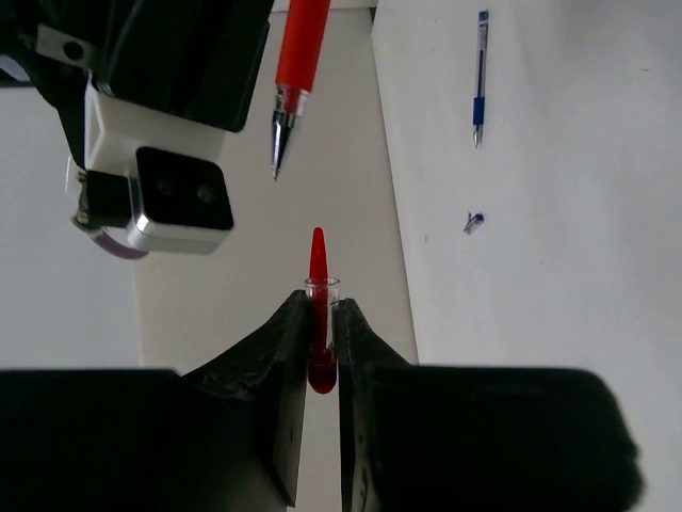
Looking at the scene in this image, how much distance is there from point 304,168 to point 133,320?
44.8cm

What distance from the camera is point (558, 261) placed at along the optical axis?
0.348 m

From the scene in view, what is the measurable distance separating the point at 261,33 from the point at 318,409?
68.4cm

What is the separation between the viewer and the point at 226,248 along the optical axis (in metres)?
0.787

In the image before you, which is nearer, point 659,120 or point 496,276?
point 659,120

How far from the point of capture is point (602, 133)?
0.290 metres

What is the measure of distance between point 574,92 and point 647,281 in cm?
14.9

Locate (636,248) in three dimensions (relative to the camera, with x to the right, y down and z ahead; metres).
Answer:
(0.193, -0.008, 0.270)

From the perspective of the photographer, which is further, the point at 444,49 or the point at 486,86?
the point at 444,49

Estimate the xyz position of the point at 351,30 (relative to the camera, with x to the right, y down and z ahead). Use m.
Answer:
(0.022, -0.510, 0.926)

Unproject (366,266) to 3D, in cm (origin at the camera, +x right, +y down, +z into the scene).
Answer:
(4.8, 1.3, 81.5)

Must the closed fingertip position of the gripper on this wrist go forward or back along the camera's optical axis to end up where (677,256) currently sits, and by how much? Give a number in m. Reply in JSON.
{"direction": "forward", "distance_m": 0.092}

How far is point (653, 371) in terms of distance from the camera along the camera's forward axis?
264 millimetres

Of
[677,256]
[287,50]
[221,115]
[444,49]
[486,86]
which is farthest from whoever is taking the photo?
[444,49]

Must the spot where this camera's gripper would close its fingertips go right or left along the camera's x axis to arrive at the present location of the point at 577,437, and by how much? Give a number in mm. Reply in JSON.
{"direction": "right", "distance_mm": 24}

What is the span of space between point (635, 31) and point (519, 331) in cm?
26.8

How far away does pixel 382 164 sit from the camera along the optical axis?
0.867 meters

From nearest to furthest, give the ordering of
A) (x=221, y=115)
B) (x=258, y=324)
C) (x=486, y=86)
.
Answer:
(x=221, y=115) → (x=486, y=86) → (x=258, y=324)

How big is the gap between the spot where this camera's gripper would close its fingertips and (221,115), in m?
0.088

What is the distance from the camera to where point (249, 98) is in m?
0.173

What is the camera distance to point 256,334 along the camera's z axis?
0.105 metres

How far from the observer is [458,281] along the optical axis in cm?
56.1

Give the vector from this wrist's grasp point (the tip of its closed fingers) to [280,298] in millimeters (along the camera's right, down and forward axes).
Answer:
(-106, 55, 630)

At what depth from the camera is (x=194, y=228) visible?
0.178 meters

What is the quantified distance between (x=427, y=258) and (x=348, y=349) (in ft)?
1.961

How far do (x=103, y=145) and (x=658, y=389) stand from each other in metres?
0.338

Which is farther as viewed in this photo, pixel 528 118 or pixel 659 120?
pixel 528 118
